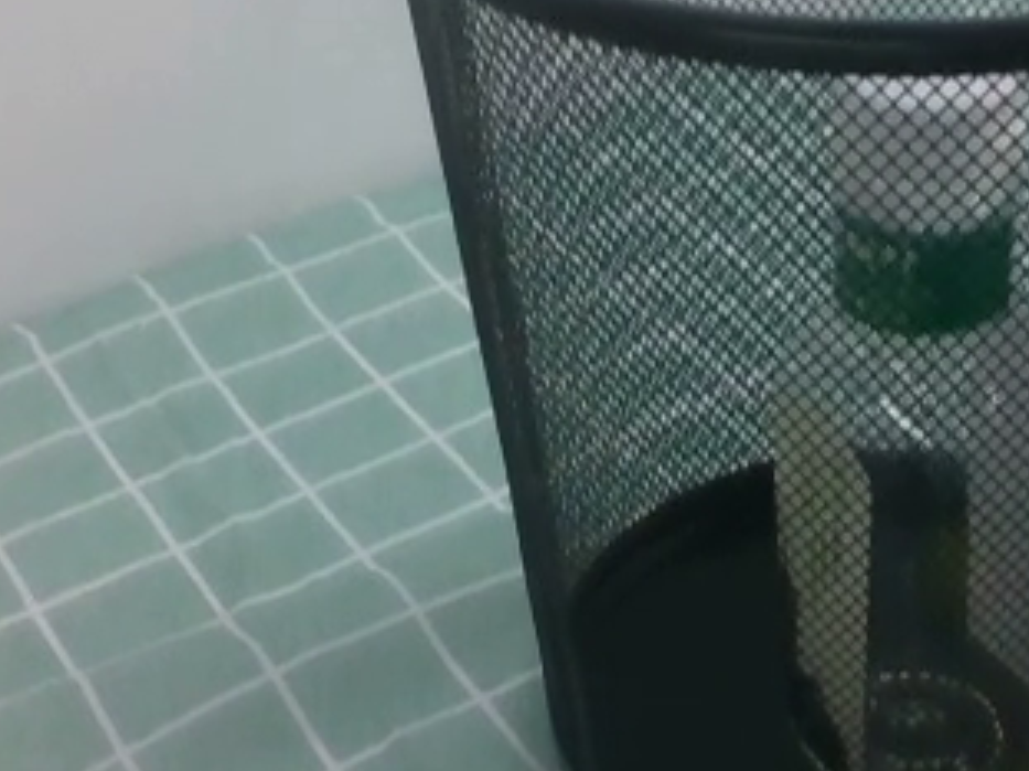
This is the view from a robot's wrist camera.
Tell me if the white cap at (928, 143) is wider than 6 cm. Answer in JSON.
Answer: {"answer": false}
